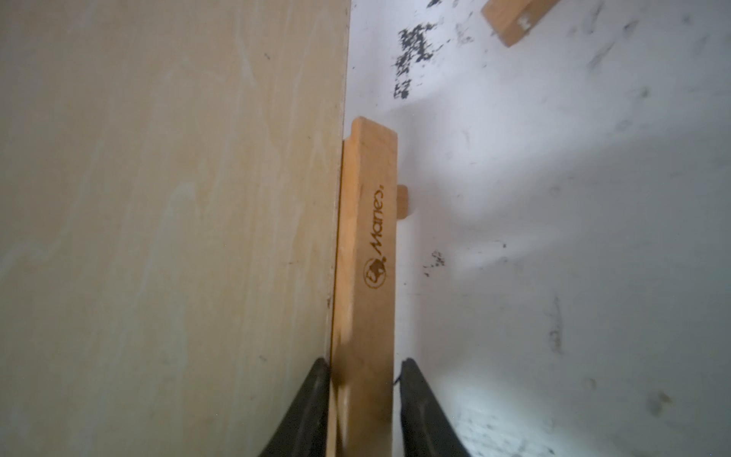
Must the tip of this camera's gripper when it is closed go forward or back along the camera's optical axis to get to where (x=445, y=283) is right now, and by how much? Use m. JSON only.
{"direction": "forward", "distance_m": 0.037}

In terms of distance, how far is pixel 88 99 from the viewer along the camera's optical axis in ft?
0.21

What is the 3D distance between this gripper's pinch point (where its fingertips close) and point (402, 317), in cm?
5.0

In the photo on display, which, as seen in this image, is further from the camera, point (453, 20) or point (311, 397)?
point (453, 20)

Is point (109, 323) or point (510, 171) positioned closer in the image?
point (109, 323)

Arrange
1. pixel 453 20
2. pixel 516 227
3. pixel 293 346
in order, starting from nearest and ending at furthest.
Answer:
pixel 293 346 < pixel 516 227 < pixel 453 20

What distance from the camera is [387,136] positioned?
10.2 cm

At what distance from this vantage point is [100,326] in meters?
0.06

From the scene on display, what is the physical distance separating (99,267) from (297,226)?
0.05 metres

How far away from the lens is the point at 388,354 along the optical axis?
0.09m

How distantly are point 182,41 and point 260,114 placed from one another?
28 mm

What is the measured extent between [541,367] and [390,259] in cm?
7.9

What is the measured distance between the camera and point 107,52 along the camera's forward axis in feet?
0.22

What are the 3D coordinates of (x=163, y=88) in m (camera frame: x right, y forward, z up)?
(-0.059, 0.075, 0.038)

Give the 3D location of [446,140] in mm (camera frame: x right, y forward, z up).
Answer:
(46, 144, 44)

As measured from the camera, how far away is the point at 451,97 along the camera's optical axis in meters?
0.15

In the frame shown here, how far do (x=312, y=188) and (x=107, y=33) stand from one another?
67 mm

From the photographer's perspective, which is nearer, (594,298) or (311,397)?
(311,397)

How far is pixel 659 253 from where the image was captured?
94 mm

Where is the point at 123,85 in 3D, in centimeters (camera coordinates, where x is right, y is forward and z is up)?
(-6.5, 7.0, 3.6)

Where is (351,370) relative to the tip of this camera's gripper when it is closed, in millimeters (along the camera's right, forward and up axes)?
(-4, -14, 8)

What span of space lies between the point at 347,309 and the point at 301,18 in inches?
4.39

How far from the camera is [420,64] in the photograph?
6.29 inches

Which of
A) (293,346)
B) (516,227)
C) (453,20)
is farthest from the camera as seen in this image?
(453,20)

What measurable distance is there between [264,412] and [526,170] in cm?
14.0

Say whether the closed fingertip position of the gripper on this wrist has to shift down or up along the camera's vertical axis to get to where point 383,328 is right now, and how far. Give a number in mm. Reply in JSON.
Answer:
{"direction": "up", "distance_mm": 18}

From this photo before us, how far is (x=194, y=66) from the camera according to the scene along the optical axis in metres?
0.08
